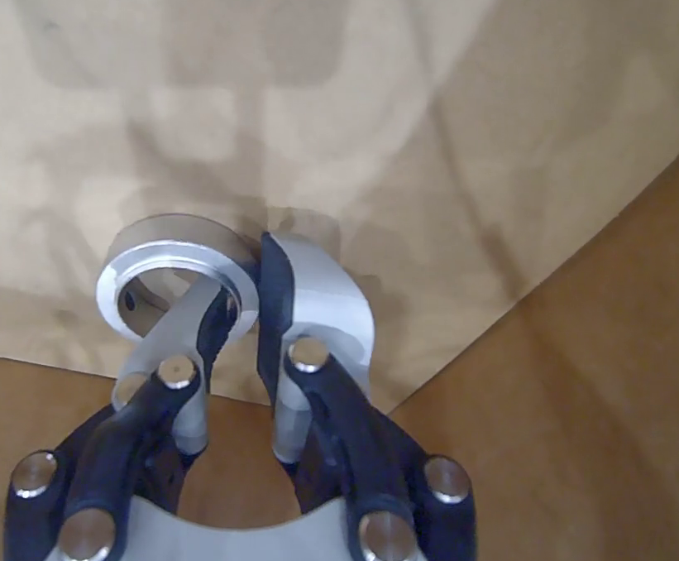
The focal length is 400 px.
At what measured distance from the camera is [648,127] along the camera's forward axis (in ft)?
0.391

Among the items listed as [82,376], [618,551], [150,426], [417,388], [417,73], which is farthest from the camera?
[417,388]

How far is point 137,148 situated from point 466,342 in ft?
0.469

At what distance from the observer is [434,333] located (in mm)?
165

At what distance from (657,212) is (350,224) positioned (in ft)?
0.300

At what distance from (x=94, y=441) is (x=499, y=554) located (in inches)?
5.48

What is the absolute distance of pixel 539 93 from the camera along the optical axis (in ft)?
0.345

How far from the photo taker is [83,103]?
80mm

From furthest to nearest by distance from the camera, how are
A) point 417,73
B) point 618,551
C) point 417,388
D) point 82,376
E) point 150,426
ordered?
1. point 417,388
2. point 82,376
3. point 618,551
4. point 417,73
5. point 150,426

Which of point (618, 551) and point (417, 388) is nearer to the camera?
point (618, 551)

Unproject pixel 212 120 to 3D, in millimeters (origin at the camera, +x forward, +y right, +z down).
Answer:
(90, -31, -39)

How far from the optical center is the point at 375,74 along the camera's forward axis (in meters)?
0.093

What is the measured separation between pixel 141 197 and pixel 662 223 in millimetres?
151

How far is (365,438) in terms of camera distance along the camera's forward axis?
2.96 inches

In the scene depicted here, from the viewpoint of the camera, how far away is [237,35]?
0.261 feet

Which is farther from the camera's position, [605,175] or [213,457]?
[213,457]

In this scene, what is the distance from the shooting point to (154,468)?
0.071 meters

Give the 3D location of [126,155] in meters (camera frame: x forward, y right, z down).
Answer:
(0.091, -0.055, -0.032)

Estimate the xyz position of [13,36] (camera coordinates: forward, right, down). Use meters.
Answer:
(0.068, -0.068, -0.052)

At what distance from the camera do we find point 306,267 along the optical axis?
0.097 metres

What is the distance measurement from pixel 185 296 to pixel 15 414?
9.3 cm

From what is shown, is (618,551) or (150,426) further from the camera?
(618,551)
